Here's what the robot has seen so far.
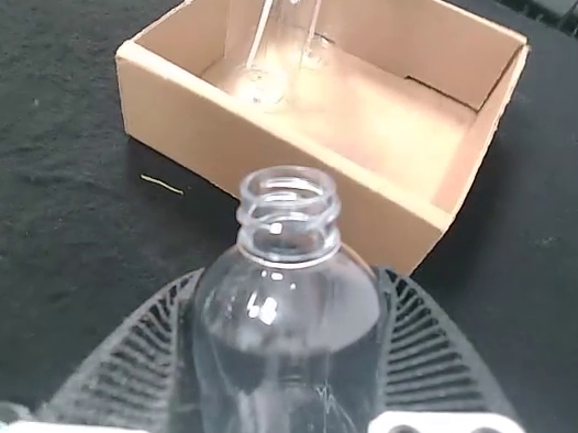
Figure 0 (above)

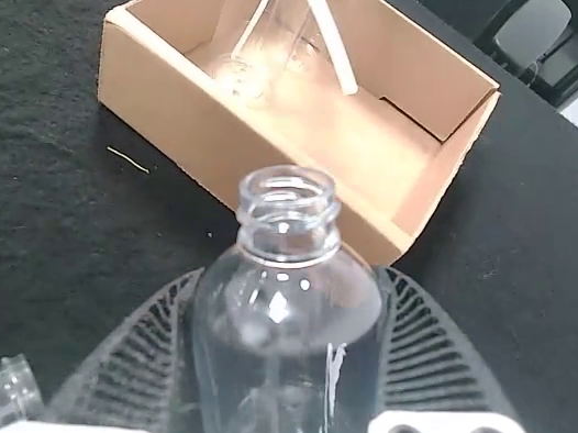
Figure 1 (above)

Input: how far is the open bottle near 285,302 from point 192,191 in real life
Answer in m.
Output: 0.116
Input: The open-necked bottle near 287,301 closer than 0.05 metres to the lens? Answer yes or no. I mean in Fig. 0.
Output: no
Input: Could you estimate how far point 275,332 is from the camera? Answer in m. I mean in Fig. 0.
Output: 0.119
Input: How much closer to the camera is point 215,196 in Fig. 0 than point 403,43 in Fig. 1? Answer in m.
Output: 0.054
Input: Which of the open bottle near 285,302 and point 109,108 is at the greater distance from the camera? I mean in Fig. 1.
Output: point 109,108
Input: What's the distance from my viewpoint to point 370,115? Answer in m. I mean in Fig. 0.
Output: 0.277
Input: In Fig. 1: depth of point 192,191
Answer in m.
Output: 0.224
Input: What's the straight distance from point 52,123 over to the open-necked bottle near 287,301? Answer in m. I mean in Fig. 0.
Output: 0.174
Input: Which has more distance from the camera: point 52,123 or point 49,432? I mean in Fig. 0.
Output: point 52,123
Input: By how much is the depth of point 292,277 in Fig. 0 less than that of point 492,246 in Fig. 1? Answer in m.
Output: 0.159
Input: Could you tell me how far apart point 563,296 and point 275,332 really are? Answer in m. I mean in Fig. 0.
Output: 0.175
